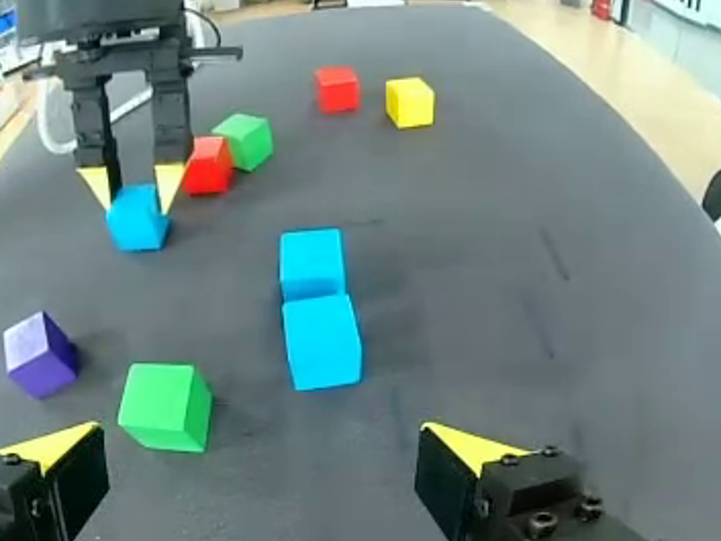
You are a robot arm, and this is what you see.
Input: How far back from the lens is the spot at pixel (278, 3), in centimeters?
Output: The camera depth at the spot at pixel (278, 3) is 323.9 cm.
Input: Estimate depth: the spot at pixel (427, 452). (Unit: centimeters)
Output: From the lens, the spot at pixel (427, 452) is about 10.2 cm away.
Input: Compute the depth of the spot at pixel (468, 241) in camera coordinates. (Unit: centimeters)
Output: The camera depth at the spot at pixel (468, 241) is 25.3 cm.
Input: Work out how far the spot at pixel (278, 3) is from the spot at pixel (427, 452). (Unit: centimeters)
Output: The spot at pixel (427, 452) lies at a distance from the spot at pixel (278, 3) of about 400.8 cm.
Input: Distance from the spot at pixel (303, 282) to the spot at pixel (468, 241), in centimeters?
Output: The straight-line distance between the spot at pixel (468, 241) and the spot at pixel (303, 282) is 10.8 cm.
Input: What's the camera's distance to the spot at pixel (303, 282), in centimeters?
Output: The spot at pixel (303, 282) is at a depth of 20.0 cm.
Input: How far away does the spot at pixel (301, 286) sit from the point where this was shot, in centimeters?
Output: The camera depth at the spot at pixel (301, 286) is 20.1 cm.
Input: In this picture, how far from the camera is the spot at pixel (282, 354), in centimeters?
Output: From the viewpoint of this photo, the spot at pixel (282, 354) is 20.3 cm away.
